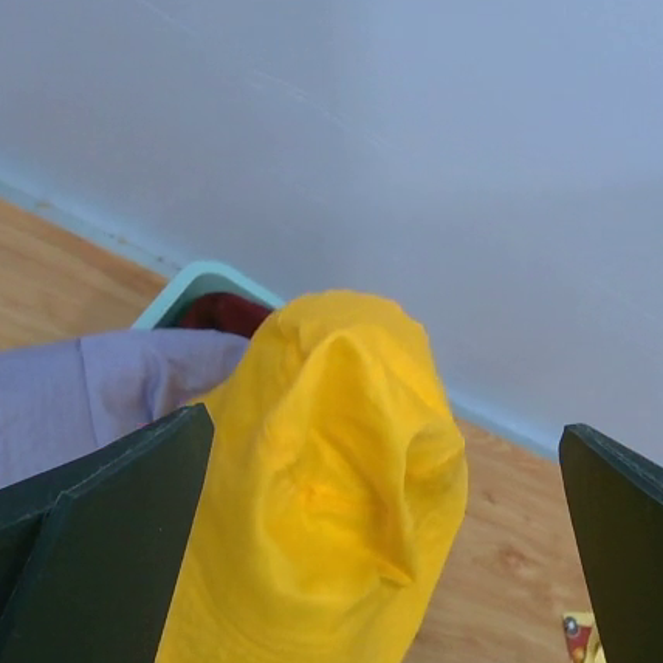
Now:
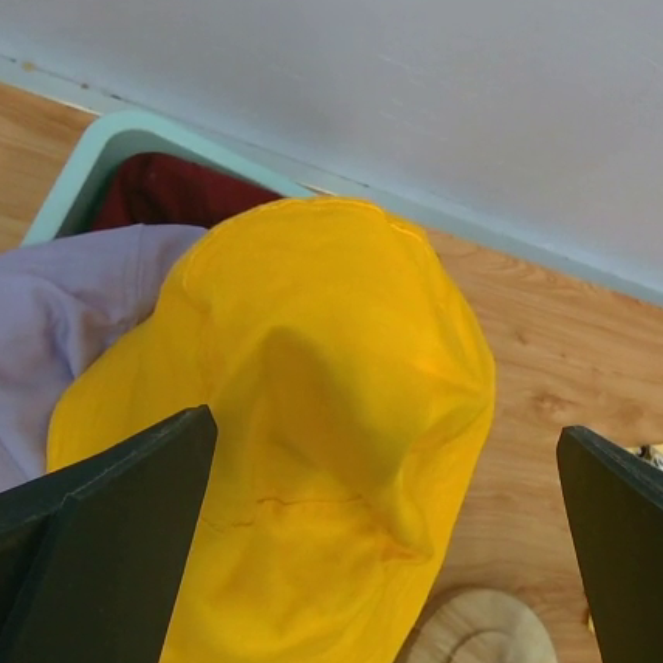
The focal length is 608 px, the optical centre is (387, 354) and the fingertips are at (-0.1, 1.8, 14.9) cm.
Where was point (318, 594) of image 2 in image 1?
[331, 575]
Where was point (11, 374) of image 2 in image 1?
[114, 405]
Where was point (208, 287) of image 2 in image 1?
[297, 319]
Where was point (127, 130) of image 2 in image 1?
[209, 273]
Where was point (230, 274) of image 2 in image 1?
[312, 314]
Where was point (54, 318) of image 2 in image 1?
[150, 374]
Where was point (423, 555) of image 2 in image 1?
[410, 578]
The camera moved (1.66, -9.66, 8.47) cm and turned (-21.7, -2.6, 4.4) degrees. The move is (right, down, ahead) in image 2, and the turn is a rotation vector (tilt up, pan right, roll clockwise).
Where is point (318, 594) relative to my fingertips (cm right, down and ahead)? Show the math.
In image 1: (331, 575)
Lens distortion: small
Corrected for the turn = (331, 575) rotated by (21.7, 2.6, -4.4) degrees = (369, 338)
Disparity in y = 338 - 594 = -256 px
Pixels from centre = 338 - 354 = -16 px
Depth = (focal length × move down - pixels from centre × move ahead) / disparity = (608 × (-9.66) - (-16) × 8.47) / (-256) = (-5873.28 - (-135.52)) / (-256) = -5737.76 / (-256) = 22.4 cm
Right of the camera = (x - centre x) × depth / focal length = (318 - 387) × 22.4 / 608 = -2.5 cm
Down from the camera = (y - centre y) × depth / focal length = (594 - 354) × 22.4 / 608 = 8.8 cm
From the fingertips = (right, down, depth) - fingertips = (-2.5, 8.8, 22.4) - (-0.1, 1.8, 14.9) = (-2.4, 7.0, 7.5) cm
If I closed now, would that point be between the fingertips? no
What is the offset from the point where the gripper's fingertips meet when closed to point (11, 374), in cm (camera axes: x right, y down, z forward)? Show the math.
In image 1: (114, 405)
Lens distortion: small
Corrected for the turn = (114, 405) rotated by (21.7, 2.6, -4.4) degrees = (134, 191)
Disparity in y = 191 - 374 = -183 px
Pixels from centre = 191 - 354 = -163 px
Depth = (focal length × move down - pixels from centre × move ahead) / disparity = (608 × (-9.66) - (-163) × 8.47) / (-183) = (-5873.28 - (-1380.61)) / (-183) = -4492.67 / (-183) = 24.6 cm
Right of the camera ≈ -15.5 cm
Down from the camera ≈ 0.8 cm
From the fingertips = (right, down, depth) - fingertips = (-15.5, 0.8, 24.6) - (-0.1, 1.8, 14.9) = (-15.4, -1.0, 9.7) cm
If I closed now, would that point be between the fingertips? no
